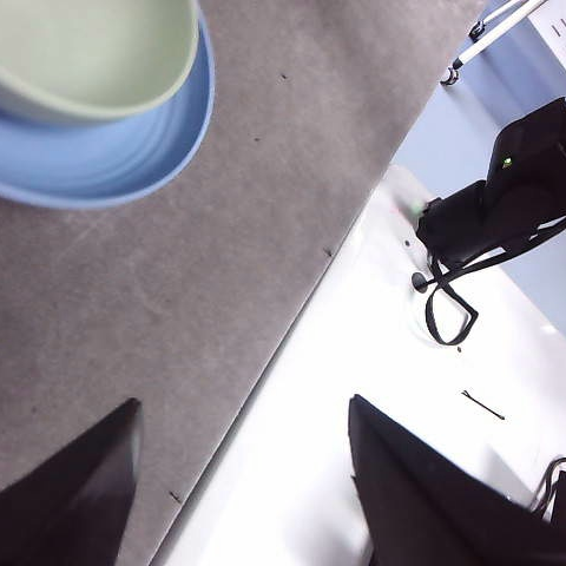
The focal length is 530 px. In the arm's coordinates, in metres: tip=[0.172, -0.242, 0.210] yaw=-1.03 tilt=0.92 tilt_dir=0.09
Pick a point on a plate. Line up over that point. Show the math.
Plate: pixel (98, 159)
Where the gripper would land: (65, 482)
Offset right in the picture ≈ -0.011 m, ignoring height (the point only appears right of the landing spot because of the viewpoint)
Offset up in the picture ≈ 0.186 m
Picture right, in the arm's axes = (cos(yaw), sin(yaw)) = (cos(-1.03), sin(-1.03)) = (0.515, -0.857)
Picture up, in the arm's axes = (-sin(yaw), cos(yaw)) = (0.857, 0.515)
Move = offset right × picture right + offset up × picture up = -0.011 × (0.515, -0.857) + 0.186 × (0.857, 0.515) = (0.154, 0.105) m
Goal = tip + move = (0.172, -0.242) + (0.154, 0.105) = (0.326, -0.137) m
Length of the move = √(0.154² + 0.105²) = 0.186 m
Lined up already (within 0.02 m)? 0.186 ≥ 0.02, so no
